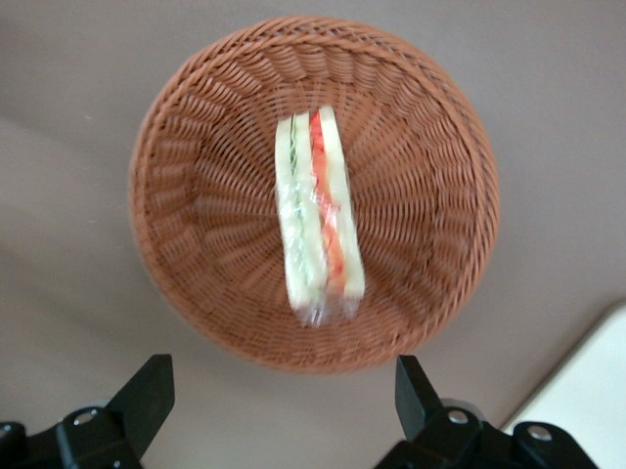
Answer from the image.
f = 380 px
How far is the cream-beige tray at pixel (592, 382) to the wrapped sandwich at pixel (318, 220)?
36.2cm
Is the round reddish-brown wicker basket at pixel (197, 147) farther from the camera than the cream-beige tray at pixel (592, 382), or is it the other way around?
the cream-beige tray
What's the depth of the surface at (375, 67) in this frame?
27.6cm
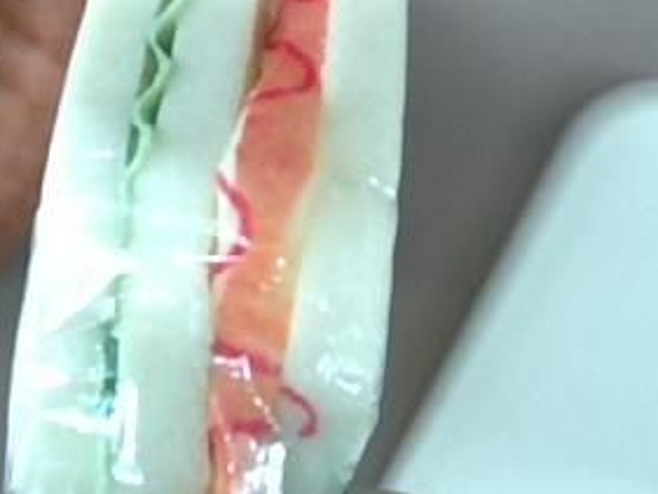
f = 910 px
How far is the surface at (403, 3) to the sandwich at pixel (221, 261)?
4.6cm
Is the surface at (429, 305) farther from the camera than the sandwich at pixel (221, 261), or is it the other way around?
the surface at (429, 305)
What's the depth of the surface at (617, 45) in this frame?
32.1cm
